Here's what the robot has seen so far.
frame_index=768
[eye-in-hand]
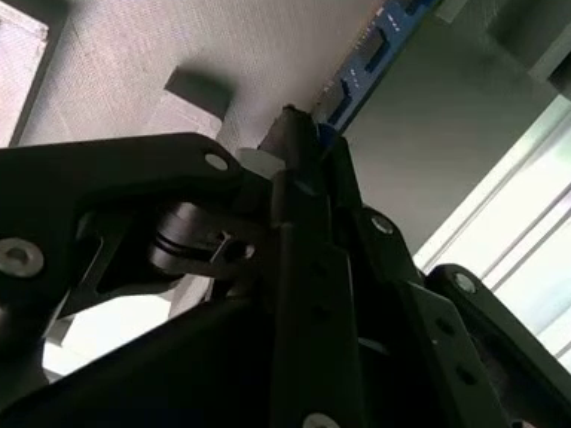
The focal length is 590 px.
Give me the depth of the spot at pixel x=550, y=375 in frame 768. About 4.1 in
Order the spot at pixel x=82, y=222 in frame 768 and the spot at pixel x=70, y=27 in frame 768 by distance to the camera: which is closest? The spot at pixel x=82, y=222 in frame 768
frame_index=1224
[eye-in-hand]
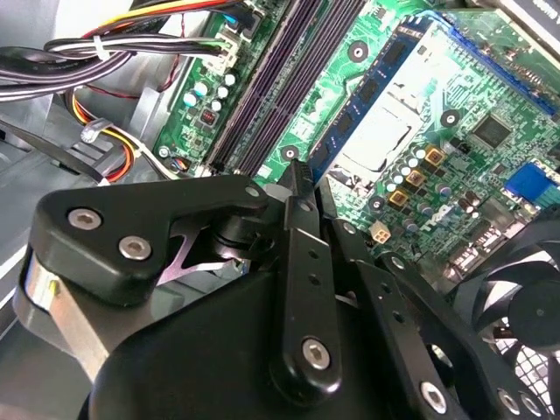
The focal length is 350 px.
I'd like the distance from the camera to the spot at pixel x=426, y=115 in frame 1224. About 8.7 in
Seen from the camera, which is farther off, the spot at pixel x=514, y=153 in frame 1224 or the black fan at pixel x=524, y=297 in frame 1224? The spot at pixel x=514, y=153 in frame 1224
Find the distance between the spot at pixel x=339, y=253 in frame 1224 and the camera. About 4.3 in
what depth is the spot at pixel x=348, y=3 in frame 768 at About 5.6 in
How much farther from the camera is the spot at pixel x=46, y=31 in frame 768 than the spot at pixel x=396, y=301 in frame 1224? 1.9 in
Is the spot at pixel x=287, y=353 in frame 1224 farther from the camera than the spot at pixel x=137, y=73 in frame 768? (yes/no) No
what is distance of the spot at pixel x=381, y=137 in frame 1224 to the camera About 8.8 in
